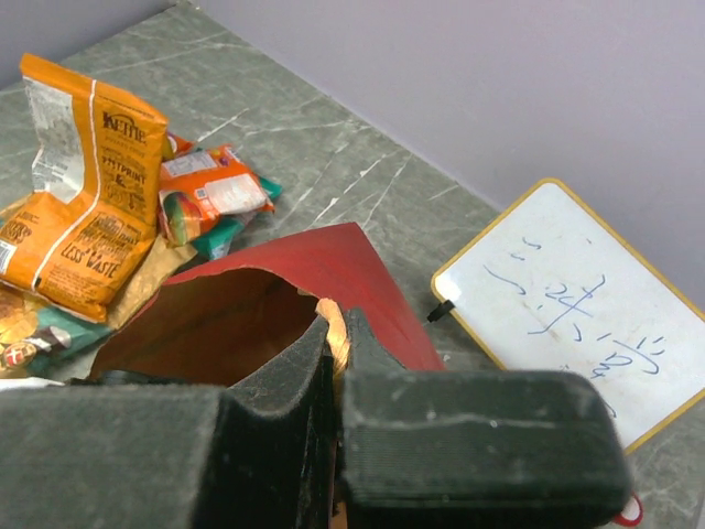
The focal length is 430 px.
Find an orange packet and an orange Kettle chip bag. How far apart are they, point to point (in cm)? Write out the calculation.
Orange packet: at (206, 186), depth ~ 53.3 cm
Orange Kettle chip bag: at (82, 234), depth ~ 50.3 cm
Offset in the image plane ~ 14.9 cm
Depth offset = 53.3 - 50.3 = 3.0 cm
Straight-line distance = sqrt(offset in the image plane**2 + depth offset**2) = sqrt(14.9**2 + 3.0**2) = 15.2 cm
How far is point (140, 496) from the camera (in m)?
0.03
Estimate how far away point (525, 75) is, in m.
0.52
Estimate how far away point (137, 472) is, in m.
0.03
